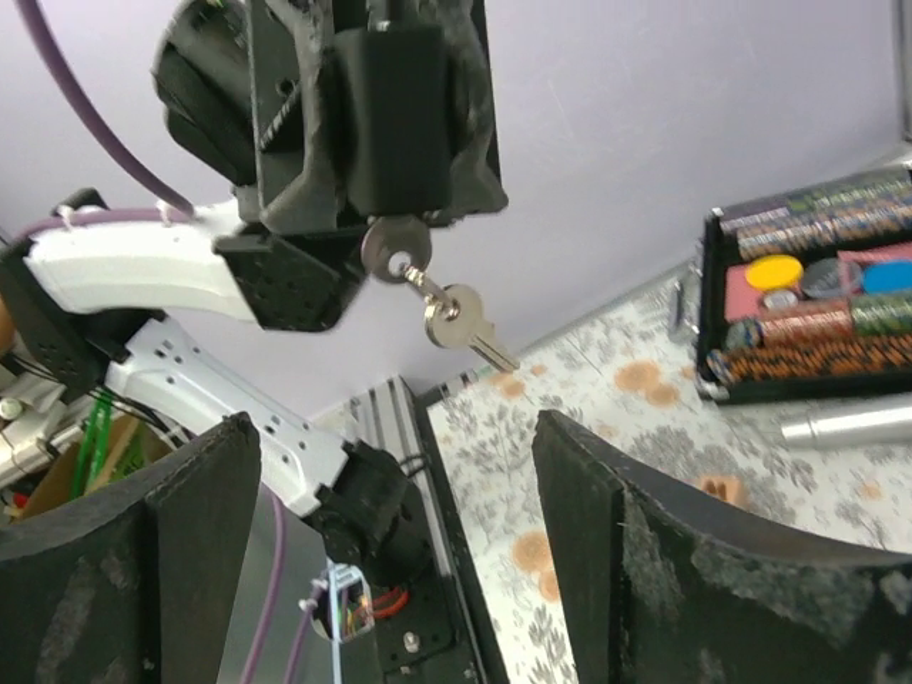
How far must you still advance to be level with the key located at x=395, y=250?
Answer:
1.5 cm forward.
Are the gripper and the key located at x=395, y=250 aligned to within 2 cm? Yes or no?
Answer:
no
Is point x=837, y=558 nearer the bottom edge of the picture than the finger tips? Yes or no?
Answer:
Yes.
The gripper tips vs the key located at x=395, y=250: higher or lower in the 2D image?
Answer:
Lower.
